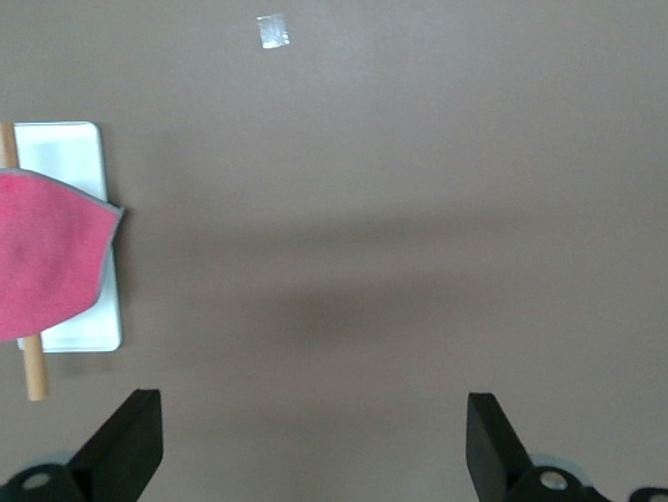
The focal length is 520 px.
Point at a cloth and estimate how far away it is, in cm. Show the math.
Location: (15, 247)
Edge pixels: (20, 170), (20, 337)
Size in the image = 337 - 170 = 167 px
Real size ≈ 13.8 cm
Depth = focal length * real size / size in the image = 520 * 13.8 / 167 = 43.0 cm
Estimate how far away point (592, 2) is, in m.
0.496
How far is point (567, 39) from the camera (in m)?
0.501
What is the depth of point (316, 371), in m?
0.553
